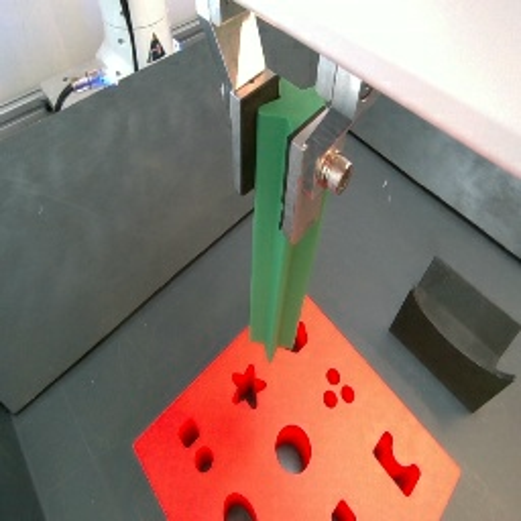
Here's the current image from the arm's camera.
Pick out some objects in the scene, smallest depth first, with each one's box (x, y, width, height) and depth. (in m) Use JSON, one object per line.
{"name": "red board with holes", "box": [134, 299, 326, 222], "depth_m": 0.319}
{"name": "black curved block", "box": [391, 258, 128, 153], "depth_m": 0.437}

